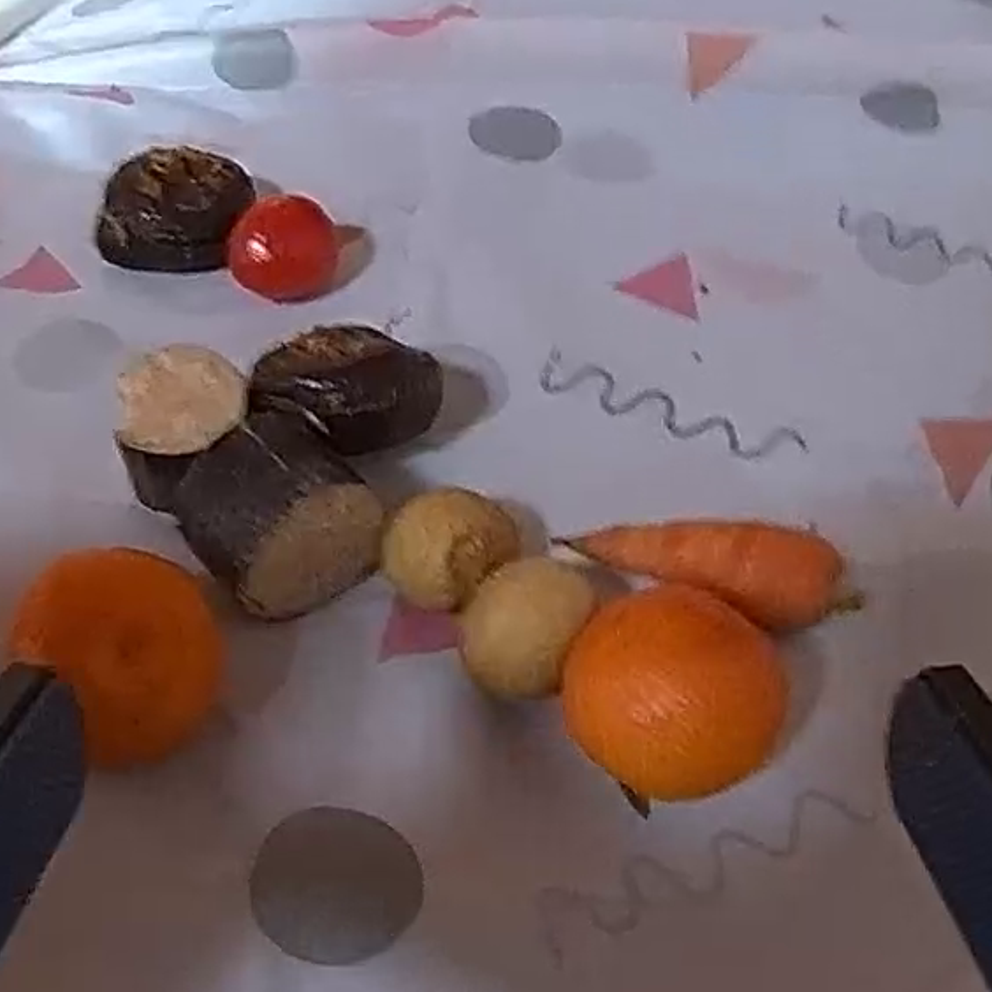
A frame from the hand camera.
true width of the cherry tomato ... 0.03 meters
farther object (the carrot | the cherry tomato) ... The cherry tomato
